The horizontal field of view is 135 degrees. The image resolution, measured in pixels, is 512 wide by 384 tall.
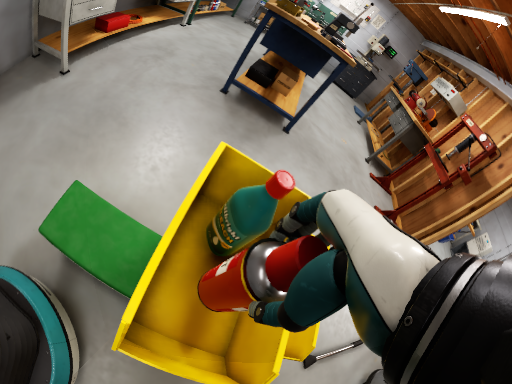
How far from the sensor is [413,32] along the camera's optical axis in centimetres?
288.4

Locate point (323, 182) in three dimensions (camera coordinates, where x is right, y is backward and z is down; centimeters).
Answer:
(59.6, -185.5, -8.4)

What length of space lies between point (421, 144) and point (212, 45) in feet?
9.750

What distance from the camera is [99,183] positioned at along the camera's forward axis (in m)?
0.916

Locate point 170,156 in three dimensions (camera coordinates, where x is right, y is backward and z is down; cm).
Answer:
(-51.1, -121.9, -21.2)

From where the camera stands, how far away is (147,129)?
1224 mm

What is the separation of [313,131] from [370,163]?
1.087 m

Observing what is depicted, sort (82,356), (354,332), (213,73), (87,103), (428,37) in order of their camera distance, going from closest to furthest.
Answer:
(82,356) → (87,103) → (354,332) → (213,73) → (428,37)

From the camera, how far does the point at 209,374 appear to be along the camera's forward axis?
0.893ft

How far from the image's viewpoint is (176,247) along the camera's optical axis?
1.436 feet

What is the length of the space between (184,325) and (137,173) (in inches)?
36.78

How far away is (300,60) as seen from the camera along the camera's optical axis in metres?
1.924

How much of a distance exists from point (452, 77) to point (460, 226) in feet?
8.552

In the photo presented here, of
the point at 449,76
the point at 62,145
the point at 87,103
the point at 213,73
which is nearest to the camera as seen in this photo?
the point at 62,145

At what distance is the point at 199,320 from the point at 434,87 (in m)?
3.568

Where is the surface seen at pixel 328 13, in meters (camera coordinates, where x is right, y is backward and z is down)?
(1.509, -3.272, -3.715)

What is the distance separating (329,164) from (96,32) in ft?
8.591

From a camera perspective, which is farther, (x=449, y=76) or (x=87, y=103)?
(x=449, y=76)

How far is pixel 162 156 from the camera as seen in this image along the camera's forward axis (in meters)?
1.190

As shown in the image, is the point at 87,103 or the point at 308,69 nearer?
the point at 87,103

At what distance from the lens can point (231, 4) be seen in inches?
141.58

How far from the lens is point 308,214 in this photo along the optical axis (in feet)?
0.518

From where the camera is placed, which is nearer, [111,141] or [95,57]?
[111,141]
